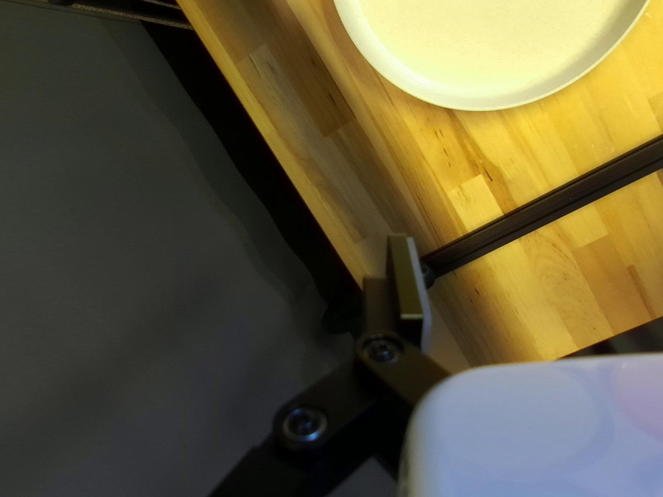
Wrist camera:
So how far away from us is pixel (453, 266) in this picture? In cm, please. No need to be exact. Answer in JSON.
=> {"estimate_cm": 48}
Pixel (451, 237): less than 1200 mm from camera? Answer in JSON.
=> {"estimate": true}
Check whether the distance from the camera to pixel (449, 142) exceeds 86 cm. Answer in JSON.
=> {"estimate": false}
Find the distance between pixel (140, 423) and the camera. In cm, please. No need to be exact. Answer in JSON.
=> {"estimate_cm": 34}
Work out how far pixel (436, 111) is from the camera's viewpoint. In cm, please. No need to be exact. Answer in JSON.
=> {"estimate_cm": 44}
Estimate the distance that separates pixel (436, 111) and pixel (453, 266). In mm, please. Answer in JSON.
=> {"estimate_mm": 143}
